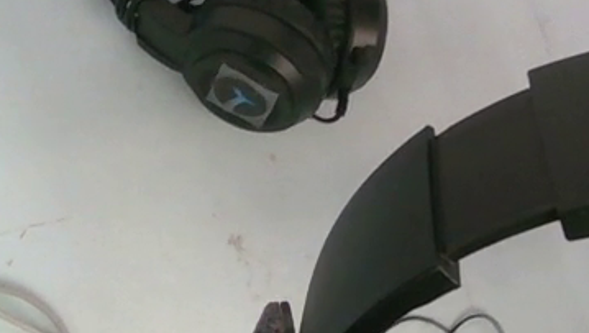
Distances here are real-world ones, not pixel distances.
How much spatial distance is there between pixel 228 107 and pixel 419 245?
40.5 cm

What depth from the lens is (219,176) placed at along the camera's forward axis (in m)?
0.502

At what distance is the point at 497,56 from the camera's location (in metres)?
0.641

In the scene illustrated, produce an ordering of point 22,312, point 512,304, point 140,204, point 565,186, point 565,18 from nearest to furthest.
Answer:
point 565,186 → point 22,312 → point 140,204 → point 512,304 → point 565,18

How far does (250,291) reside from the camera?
1.592ft

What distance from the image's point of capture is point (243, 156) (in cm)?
51.5

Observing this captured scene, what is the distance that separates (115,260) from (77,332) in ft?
0.168

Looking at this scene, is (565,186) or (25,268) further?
(25,268)

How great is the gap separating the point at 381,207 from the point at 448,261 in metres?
0.016

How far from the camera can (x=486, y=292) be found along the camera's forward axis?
56.1 centimetres

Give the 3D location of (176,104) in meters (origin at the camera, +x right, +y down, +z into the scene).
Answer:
(-0.083, -0.043, 0.507)

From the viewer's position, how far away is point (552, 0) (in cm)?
69.1

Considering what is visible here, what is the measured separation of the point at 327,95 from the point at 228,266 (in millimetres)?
135

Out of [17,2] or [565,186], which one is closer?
[565,186]

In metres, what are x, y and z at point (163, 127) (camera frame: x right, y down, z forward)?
(-0.090, -0.026, 0.498)

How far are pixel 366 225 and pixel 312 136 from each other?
447 mm

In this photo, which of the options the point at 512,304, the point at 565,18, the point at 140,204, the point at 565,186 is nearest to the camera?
the point at 565,186

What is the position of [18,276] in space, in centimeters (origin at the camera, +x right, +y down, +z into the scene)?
(-16.8, 6.8, 43.2)

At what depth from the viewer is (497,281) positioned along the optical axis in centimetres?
56.9

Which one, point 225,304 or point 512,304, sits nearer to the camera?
point 225,304

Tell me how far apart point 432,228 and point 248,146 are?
439mm

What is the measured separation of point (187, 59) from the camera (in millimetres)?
463

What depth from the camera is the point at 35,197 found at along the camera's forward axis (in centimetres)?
45.1
